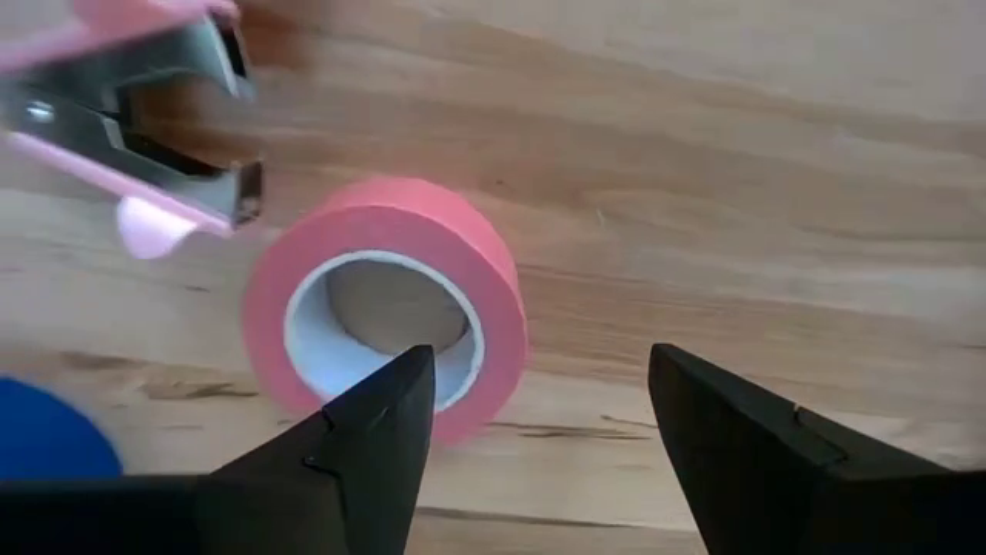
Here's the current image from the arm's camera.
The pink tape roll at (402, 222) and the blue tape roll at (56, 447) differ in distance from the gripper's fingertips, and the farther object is the blue tape roll.
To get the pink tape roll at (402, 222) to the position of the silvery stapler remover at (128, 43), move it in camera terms 0.047 m left, 0.031 m up and 0.012 m back.
